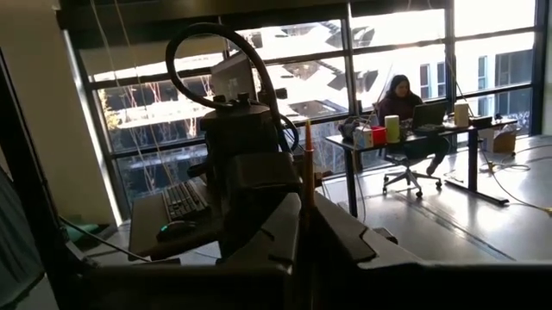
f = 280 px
**Is the spot at pixel (59,27) at less than 5.6ft from the camera?**
No.

**depth from camera for the spot at pixel (469,195)
Give it in feet.**
9.5ft from the camera.

**In terms of distance to the camera, which is greater: the spot at pixel (58,22) or the thin brown-handled paintbrush located at (308,164)?**
The spot at pixel (58,22) is farther.

**Which is closer to where the photo was taken from, the spot at pixel (95,139) or the spot at pixel (441,114)?**
The spot at pixel (441,114).

**Find the depth of the spot at pixel (477,139). Give it in feet.**
Maybe 9.1ft.

**Tell me how far into the scene the spot at pixel (395,27) sits, measured from the camera. Give it in feet.**
About 12.0ft.

